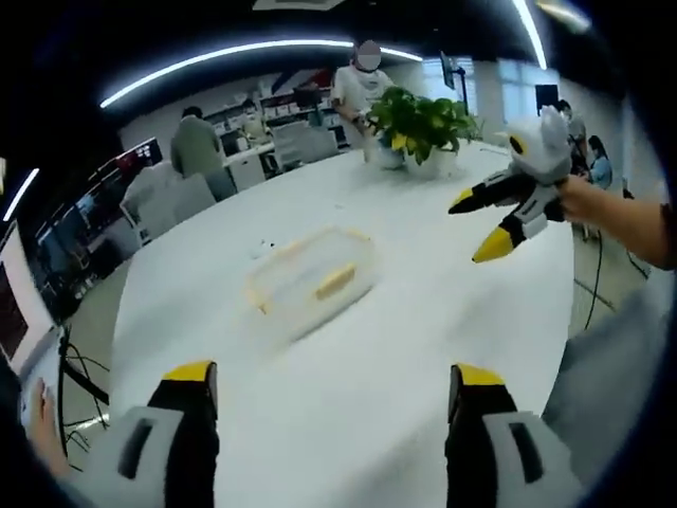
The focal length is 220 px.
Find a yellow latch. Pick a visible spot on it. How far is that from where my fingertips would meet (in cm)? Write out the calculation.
Where the fingertips would meet: at (331, 348), depth ~ 12.4 cm
Yellow latch: at (336, 280), depth ~ 30.4 cm
Forward = object depth - fingertip depth = 30.4 - 12.4 = 18.0 cm
Right of the fingertips ~ 0.4 cm
Down from the fingertips ~ -2.5 cm
Total distance = sqrt(forward**2 + right**2 + down**2) = sqrt(18.0**2 + 0.4**2 + (-2.5)**2) = 18.2 cm
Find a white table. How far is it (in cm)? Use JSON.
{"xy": [423, 349], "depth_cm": 25.3}
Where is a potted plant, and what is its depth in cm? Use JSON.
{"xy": [423, 127], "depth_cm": 57.0}
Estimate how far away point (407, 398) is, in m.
0.208
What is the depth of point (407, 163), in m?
0.737
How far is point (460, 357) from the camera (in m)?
0.231
